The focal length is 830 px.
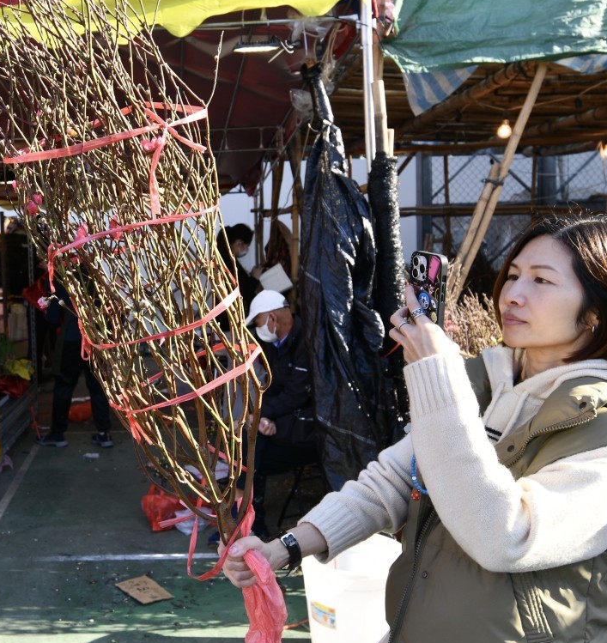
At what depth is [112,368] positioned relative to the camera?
1801 mm

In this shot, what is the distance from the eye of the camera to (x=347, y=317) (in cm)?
381

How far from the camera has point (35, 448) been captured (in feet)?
21.6

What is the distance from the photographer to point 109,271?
1811 mm

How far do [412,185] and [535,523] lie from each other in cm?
1255

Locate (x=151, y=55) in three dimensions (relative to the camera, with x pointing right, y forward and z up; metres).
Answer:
(-0.34, 1.84, 0.60)

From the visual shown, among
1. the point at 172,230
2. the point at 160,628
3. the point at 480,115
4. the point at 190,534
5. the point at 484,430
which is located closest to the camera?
the point at 484,430

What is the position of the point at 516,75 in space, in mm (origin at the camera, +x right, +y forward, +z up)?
(1287, 4910, 1484)

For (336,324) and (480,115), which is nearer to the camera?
(336,324)

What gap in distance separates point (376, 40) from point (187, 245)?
9.16ft

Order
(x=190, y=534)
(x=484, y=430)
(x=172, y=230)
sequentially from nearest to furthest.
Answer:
(x=484, y=430) < (x=172, y=230) < (x=190, y=534)

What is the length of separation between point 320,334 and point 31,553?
2056 millimetres

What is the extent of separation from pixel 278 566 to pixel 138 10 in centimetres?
302

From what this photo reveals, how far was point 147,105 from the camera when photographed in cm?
181

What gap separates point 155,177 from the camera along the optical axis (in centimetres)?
168

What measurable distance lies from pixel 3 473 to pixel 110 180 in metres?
4.74

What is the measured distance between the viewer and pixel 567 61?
174 inches

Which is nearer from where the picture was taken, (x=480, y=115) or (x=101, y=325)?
(x=101, y=325)

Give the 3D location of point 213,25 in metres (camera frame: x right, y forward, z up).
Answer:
(-0.43, 3.94, 1.43)

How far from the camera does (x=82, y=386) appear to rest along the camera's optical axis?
9.42 meters

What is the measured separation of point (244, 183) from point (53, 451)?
197 inches

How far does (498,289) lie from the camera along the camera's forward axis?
1627 millimetres

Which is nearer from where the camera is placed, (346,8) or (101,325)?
(101,325)
